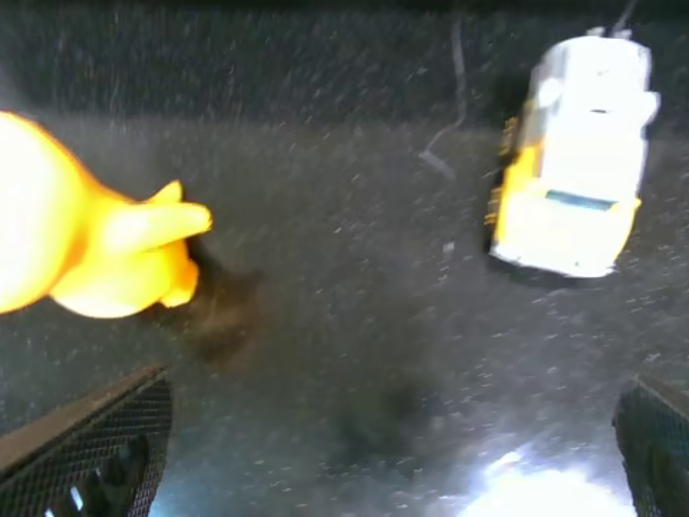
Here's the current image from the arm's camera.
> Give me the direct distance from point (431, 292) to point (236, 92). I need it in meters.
0.184
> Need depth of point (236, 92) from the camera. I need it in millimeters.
310
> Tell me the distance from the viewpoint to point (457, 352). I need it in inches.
9.4
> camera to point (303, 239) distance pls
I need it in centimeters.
26.9
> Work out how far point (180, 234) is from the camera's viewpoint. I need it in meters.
0.214
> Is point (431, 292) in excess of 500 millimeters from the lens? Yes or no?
no
